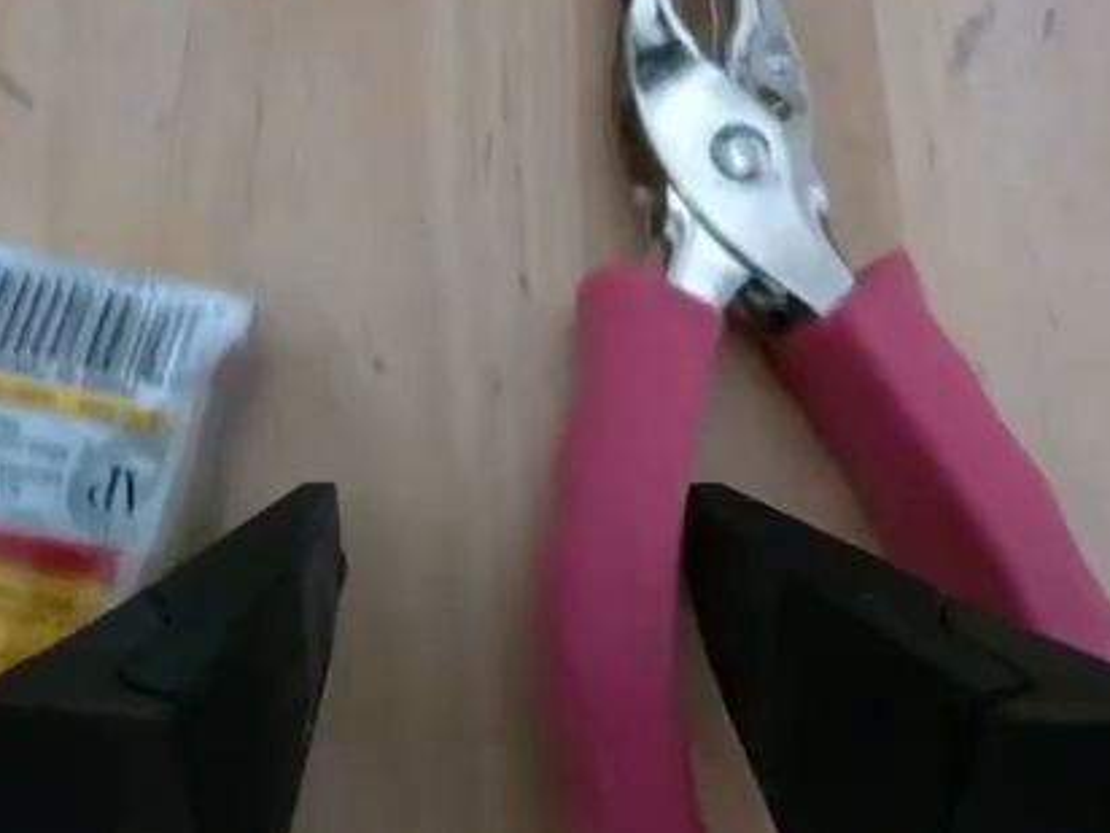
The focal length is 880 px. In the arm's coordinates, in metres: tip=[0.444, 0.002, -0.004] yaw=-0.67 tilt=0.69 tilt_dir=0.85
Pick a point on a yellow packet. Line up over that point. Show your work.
Yellow packet: at (30, 456)
Going straight down, the gripper lands at: (510, 519)
Error right in the image ≈ -0.049 m
Error up in the image ≈ 0.001 m
Image right, in the arm's axes = (cos(yaw), sin(yaw)) = (cos(-0.67), sin(-0.67)) = (0.784, -0.621)
Image up, in the arm's axes = (-sin(yaw), cos(yaw)) = (0.621, 0.784)
Move = error right × image right + error up × image up = -0.049 × (0.784, -0.621) + 0.001 × (0.621, 0.784) = (-0.038, 0.031) m
Target = tip + move = (0.444, 0.002) + (-0.038, 0.031) = (0.406, 0.033) m
Distance to move = √((-0.038)² + 0.031²) = 0.049 m
Lined up before moving (within 0.02 m)? 0.049 ≥ 0.02, so no
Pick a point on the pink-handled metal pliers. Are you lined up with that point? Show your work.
Pink-handled metal pliers: at (637, 419)
Going straight down, the gripper lands at: (510, 519)
Error right in the image ≈ 0.012 m
Error up in the image ≈ 0.008 m
Image right, in the arm's axes = (cos(yaw), sin(yaw)) = (cos(-0.67), sin(-0.67)) = (0.784, -0.621)
Image up, in the arm's axes = (-sin(yaw), cos(yaw)) = (0.621, 0.784)
Move = error right × image right + error up × image up = 0.012 × (0.784, -0.621) + 0.008 × (0.621, 0.784) = (0.014, -0.001) m
Target = tip + move = (0.444, 0.002) + (0.014, -0.001) = (0.458, 0.001) m
Distance to move = √(0.014² + (-0.001)²) = 0.014 m
Lined up (within 0.02 m)? 0.014 < 0.02, so yes
